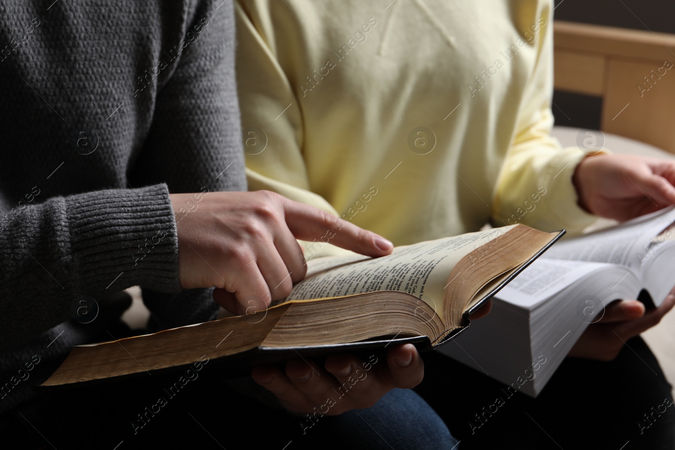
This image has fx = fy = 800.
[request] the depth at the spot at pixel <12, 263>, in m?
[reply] about 0.507 m
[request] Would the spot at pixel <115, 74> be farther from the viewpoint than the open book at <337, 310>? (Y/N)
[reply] Y
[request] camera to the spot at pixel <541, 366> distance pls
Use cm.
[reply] about 59.9 cm
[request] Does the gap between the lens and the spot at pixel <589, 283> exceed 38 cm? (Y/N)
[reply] Y
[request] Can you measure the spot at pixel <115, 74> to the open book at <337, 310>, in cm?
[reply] about 26.1 cm
